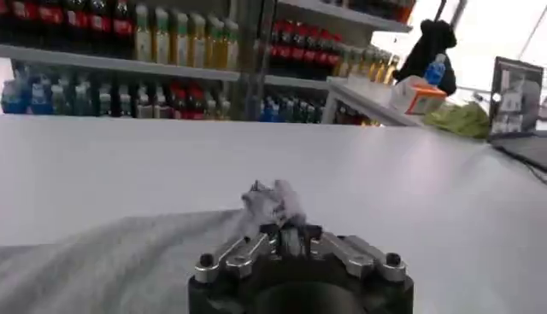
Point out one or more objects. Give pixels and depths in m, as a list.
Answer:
- grey cloth [102,265]: 0.232 m

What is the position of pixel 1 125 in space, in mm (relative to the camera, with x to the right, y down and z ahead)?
(-382, -50, 393)

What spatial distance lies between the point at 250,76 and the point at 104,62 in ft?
1.849

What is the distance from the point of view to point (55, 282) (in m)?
0.215

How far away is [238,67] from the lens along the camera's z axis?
129.0 centimetres

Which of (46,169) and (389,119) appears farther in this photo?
(389,119)

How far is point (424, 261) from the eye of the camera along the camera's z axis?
0.323 meters

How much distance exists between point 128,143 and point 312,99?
1395 millimetres

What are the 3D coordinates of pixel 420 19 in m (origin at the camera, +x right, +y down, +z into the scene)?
(1.158, -1.118, 2.209)

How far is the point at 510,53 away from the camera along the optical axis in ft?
9.658

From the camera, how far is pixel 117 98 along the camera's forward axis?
3.890ft

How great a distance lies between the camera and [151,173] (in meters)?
0.365

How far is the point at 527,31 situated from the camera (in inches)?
113.14

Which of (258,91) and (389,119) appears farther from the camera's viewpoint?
(258,91)

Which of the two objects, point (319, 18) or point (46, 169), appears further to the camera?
point (319, 18)

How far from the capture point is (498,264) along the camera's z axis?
1.131ft

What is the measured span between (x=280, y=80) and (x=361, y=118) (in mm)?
613

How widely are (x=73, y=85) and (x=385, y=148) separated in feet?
3.871
